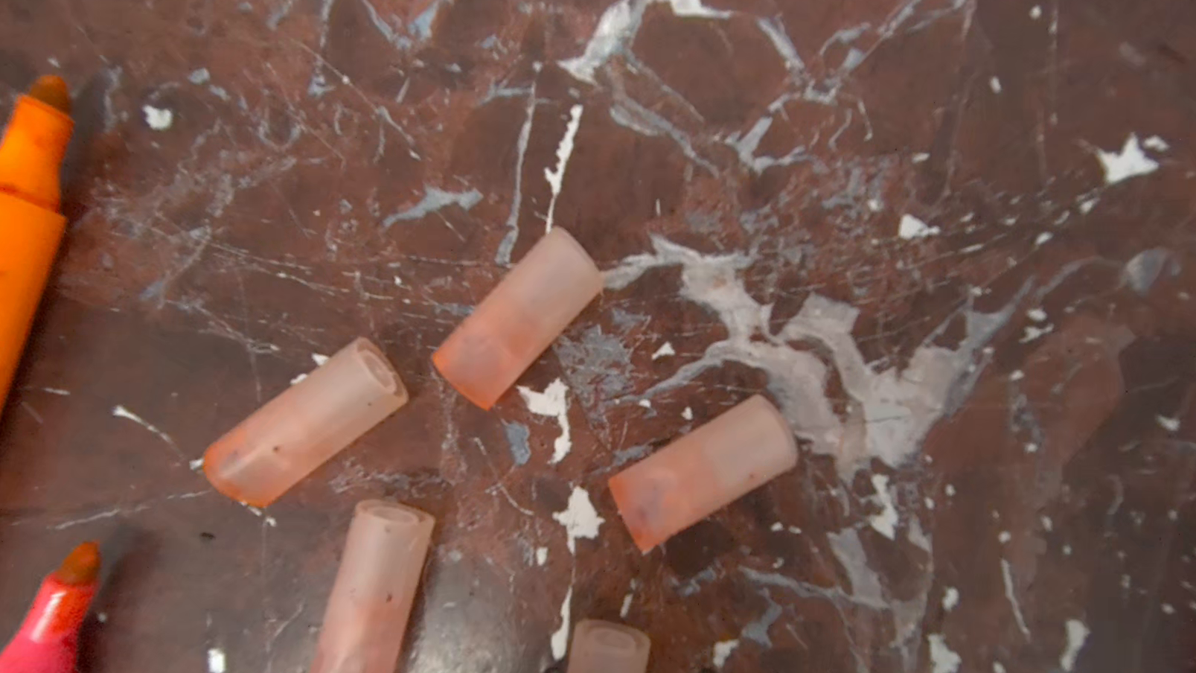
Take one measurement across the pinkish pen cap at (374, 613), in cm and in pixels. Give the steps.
True size ≈ 1.5 cm
Opposite edges: (328, 600), (406, 622)
Size in the image = √((406 - 328)² + (622 - 600)²) = 81 px
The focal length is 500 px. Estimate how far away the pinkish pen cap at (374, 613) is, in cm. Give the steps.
Depth = focal length × true size / size in the image = 500 × 1.5 / 81 = 9.3 cm
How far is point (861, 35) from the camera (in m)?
0.11
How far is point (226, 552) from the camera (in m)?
0.11
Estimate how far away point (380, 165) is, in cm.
11.3
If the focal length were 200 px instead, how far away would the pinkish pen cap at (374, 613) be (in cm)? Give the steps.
Depth = focal length × true size / size in the image = 200 × 1.5 / 81 = 3.7 cm
